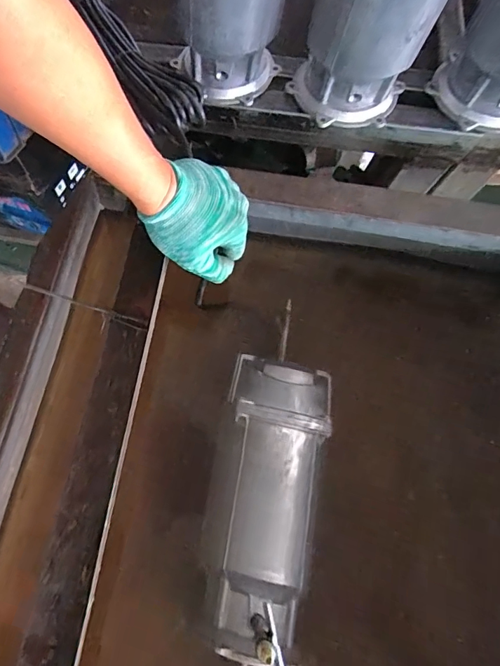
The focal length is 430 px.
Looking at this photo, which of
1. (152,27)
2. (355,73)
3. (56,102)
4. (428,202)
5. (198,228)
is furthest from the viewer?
(152,27)

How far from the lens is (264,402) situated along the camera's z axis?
1.722 feet

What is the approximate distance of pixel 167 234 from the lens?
39.5 cm

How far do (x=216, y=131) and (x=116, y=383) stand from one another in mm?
382

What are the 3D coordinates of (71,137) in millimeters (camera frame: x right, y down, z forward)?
(-129, -141, 276)

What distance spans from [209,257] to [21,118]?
20.7 cm

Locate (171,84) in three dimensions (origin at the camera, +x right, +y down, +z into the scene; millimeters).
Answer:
(-93, -289, 459)

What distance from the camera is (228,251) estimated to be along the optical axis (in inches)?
16.92

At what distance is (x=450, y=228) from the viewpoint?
52.1 centimetres

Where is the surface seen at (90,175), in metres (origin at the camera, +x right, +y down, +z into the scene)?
(-0.199, -0.195, 0.486)

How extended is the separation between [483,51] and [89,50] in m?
0.452

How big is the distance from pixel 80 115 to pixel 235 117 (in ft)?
1.113

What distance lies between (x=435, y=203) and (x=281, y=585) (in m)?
0.436

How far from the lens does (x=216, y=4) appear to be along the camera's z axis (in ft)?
1.346

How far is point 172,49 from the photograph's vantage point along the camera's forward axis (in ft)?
1.811

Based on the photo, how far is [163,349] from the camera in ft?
2.057

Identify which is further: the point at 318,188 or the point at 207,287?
the point at 207,287

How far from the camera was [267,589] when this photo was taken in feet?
1.581

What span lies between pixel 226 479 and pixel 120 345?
266mm

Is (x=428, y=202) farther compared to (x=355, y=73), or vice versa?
(x=428, y=202)

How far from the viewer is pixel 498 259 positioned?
561 mm

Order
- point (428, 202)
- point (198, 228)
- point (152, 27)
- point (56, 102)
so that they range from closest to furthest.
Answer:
point (56, 102)
point (198, 228)
point (428, 202)
point (152, 27)

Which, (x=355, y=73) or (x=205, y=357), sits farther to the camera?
(x=205, y=357)
